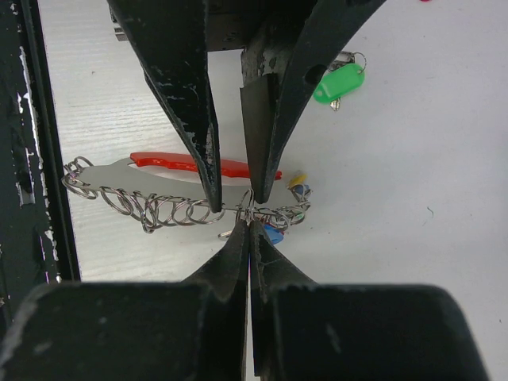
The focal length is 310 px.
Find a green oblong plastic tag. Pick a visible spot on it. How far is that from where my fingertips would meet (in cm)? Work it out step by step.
Where the fingertips would meet: at (250, 226), depth ≈ 14.9 cm
Green oblong plastic tag: at (346, 78), depth ≈ 26.2 cm
Forward = object depth − fingertip depth = 26.2 − 14.9 = 11.3 cm
Right of the fingertips ≈ 8.0 cm
Down from the fingertips ≈ -11.2 cm
Distance = √(forward² + right² + down²) = √(11.3² + 8.0² + (-11.2)²) = 17.8 cm
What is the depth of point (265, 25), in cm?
11.1
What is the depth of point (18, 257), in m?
0.235
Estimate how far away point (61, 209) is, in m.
0.241
